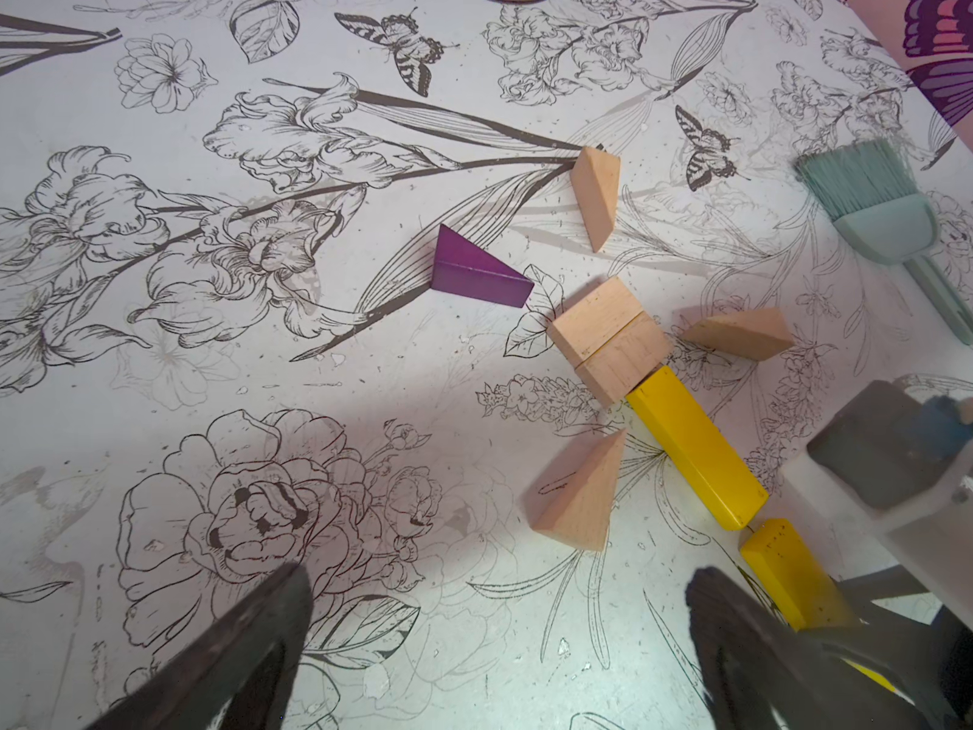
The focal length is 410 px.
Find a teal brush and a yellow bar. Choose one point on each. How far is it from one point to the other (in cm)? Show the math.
Teal brush: at (856, 178), depth ≈ 37.8 cm
Yellow bar: at (674, 417), depth ≈ 24.3 cm
Offset in the image plane ≈ 29.4 cm
Depth offset = 37.8 − 24.3 = 13.5 cm
Straight-line distance = √(offset in the image plane² + depth offset²) = √(29.4² + 13.5²) = 32.4 cm
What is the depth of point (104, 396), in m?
0.195
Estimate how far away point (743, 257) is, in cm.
32.4
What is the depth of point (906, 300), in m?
0.349
